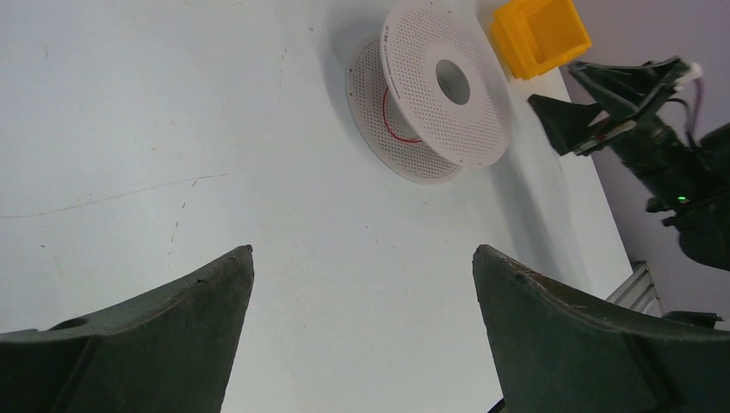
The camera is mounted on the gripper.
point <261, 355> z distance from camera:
11 inches
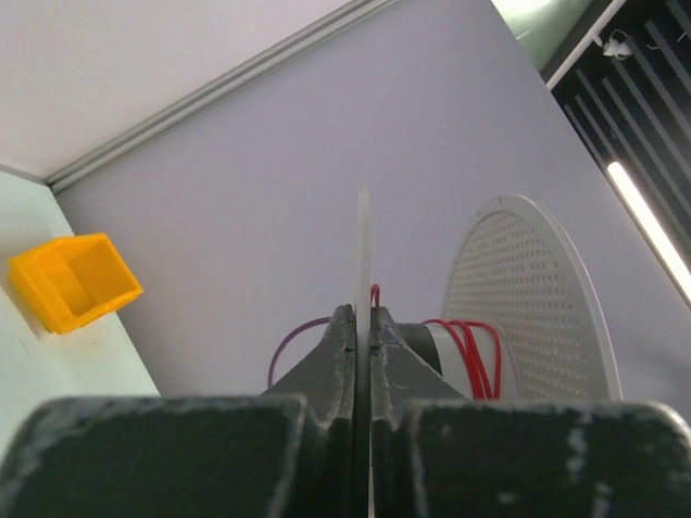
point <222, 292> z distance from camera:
36 inches
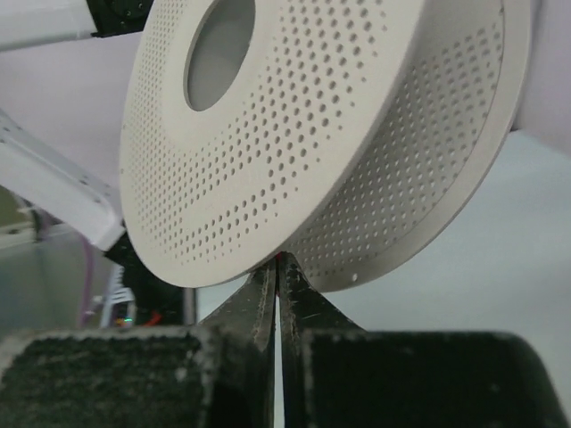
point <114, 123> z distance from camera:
28 inches
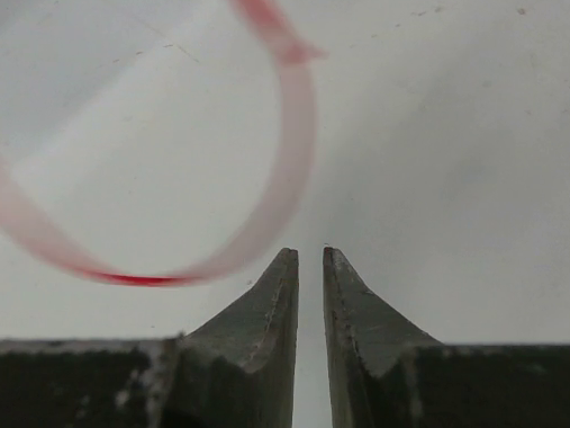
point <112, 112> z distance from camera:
12 inches
